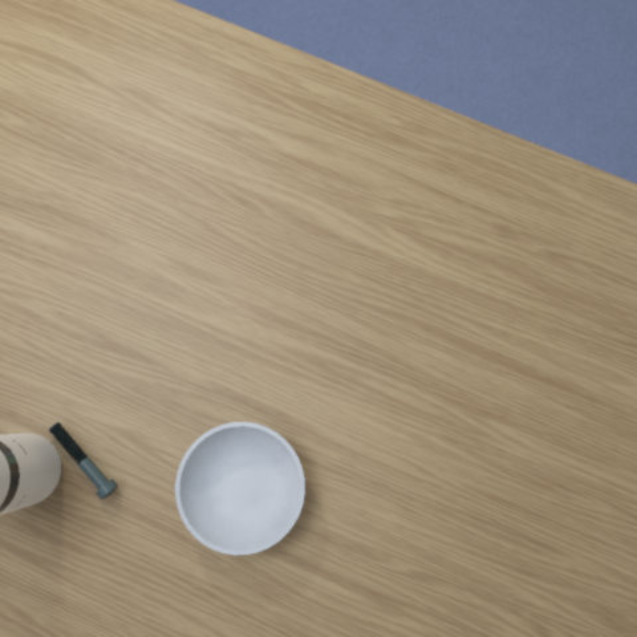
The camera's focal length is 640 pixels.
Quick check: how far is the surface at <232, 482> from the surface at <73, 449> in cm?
12.0

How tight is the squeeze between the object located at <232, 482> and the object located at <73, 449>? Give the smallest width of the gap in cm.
5.1

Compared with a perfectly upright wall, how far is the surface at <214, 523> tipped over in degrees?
40

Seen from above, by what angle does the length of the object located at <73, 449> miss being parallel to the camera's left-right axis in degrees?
47

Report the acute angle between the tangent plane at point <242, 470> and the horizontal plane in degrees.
0

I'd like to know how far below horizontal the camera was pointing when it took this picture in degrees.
81

